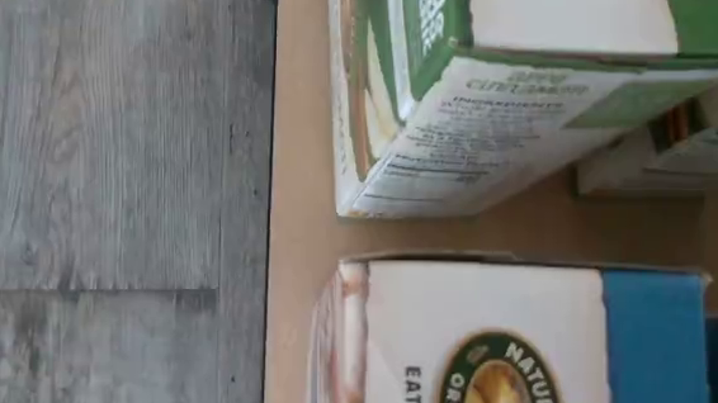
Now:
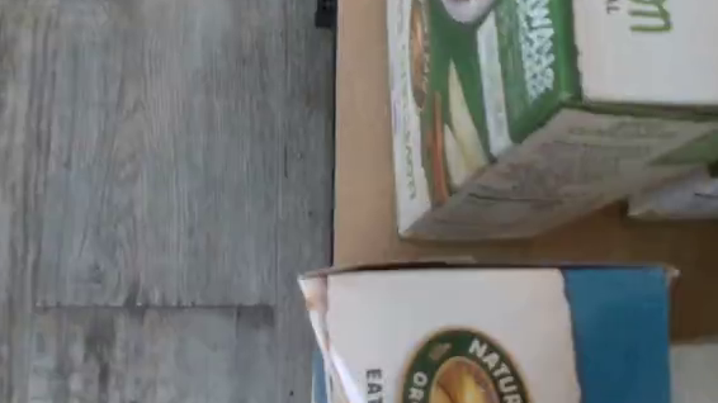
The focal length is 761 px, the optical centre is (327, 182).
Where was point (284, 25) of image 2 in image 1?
out of view
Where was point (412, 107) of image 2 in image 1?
[343, 74]
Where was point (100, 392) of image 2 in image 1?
[31, 378]
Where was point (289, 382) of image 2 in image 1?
[230, 368]
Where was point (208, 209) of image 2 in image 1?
[148, 189]
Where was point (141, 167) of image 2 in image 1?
[78, 145]
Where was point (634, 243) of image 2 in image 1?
[583, 223]
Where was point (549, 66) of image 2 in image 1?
[440, 10]
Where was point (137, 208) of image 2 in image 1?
[73, 187]
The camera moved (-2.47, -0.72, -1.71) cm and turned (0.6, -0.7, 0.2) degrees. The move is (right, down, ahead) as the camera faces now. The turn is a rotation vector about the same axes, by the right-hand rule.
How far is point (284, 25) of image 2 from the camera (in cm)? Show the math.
Same point in image 1: out of view, so can't triangulate
Depth ≈ 46.5 cm
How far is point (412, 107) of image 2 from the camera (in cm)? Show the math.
Same point in image 1: (343, 74)
Lens distortion: small
Without the rotation = (343, 74) rotated by (-0.6, 0.7, -0.2) degrees = (352, 82)
Parallax in x = 352 - 412 = -60 px
Pixels from centre = 352 - 327 = 25 px
Depth = (focal length * move right - pixels from centre * move ahead) / parallax = (761 * (-2.47) - 25 * (-1.71)) / (-60) = (-1879.67 - (-42.75)) / (-60) = -1836.92 / (-60) = 30.6 cm
